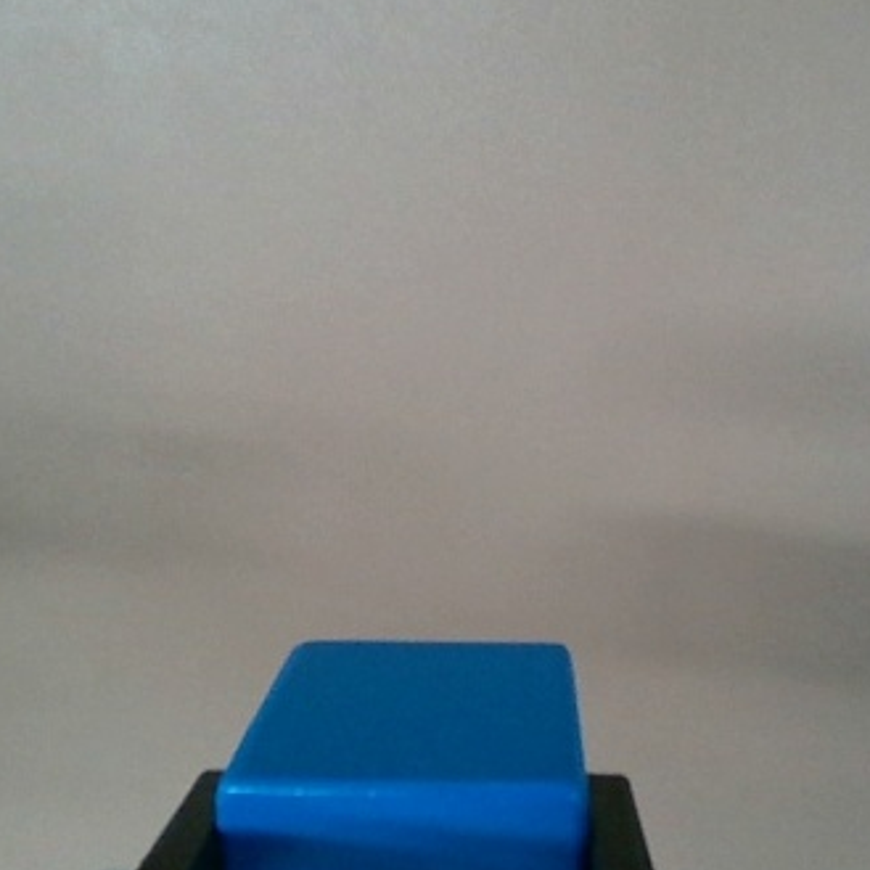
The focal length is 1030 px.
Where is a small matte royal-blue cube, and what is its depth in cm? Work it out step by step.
Pixel: (403, 797)
Opposite edges: (226, 866), (583, 866)
Apparent size = 583 - 226 = 357 px
Actual size: about 4.8 cm
Depth = focal length * actual size / apparent size = 1030 * 4.8 / 357 = 13.8 cm
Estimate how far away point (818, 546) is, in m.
0.39
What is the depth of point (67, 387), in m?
0.40
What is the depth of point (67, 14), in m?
0.36
